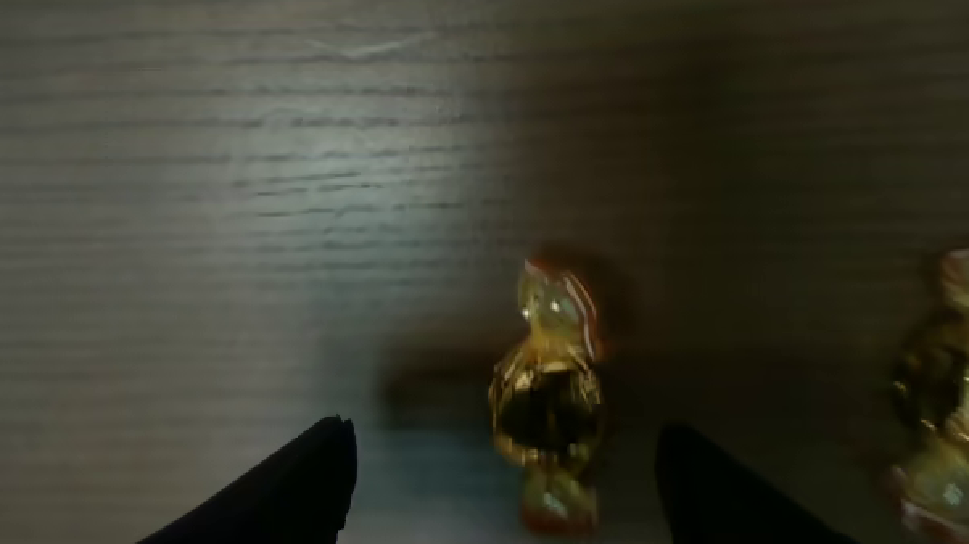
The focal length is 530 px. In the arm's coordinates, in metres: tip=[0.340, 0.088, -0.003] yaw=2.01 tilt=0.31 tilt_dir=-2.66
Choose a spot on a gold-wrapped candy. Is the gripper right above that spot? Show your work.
Gold-wrapped candy: at (549, 393)
Where the gripper would land: (514, 422)
Gap right in the picture ≈ 0.006 m
Gap up in the picture ≈ 0.006 m
Picture right, in the arm's axes = (cos(yaw), sin(yaw)) = (cos(2.01), sin(2.01)) = (-0.425, 0.905)
Picture up, in the arm's axes = (-sin(yaw), cos(yaw)) = (-0.905, -0.425)
Move = gap right × picture right + gap up × picture up = 0.006 × (-0.425, 0.905) + 0.006 × (-0.905, -0.425) = (-0.008, 0.003) m
New position = tip + move = (0.340, 0.088) + (-0.008, 0.003) = (0.332, 0.091) m
Length of the move = √((-0.008)² + 0.003²) = 0.009 m
Lined up (within 0.02 m)? 0.009 < 0.02, so yes
